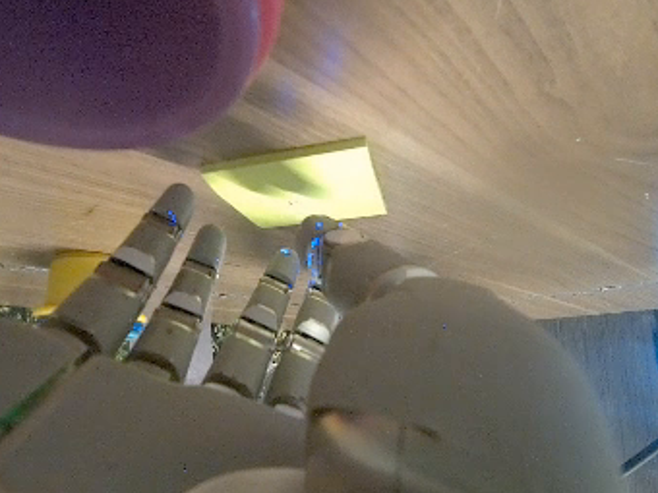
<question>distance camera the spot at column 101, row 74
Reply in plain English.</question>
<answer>78 millimeters, roughly.</answer>
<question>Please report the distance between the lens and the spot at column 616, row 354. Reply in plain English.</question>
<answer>Approximately 1760 millimeters.</answer>
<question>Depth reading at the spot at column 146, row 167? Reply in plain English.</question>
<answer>It's about 199 millimeters away.</answer>
